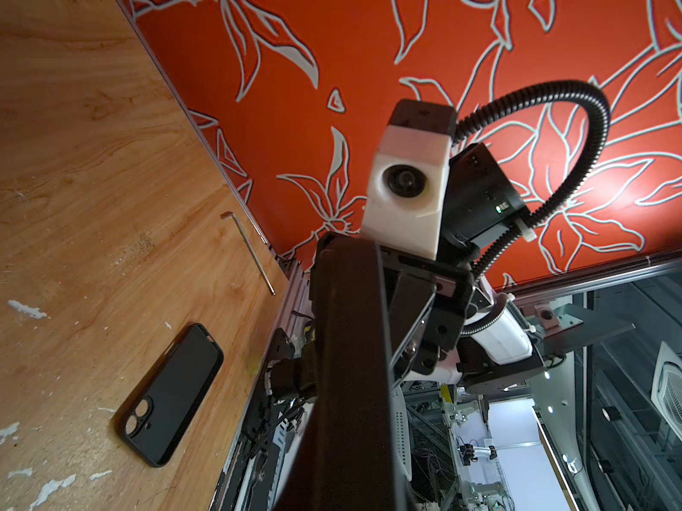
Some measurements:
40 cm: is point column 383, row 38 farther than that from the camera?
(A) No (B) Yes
B
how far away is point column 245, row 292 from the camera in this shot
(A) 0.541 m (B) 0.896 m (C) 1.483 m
A
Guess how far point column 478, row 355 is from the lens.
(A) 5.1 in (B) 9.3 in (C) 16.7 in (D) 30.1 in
C
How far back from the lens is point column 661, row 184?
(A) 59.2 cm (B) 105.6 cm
A
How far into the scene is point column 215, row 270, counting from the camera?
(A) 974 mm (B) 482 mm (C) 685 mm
B
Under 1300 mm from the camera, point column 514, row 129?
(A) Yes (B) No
A
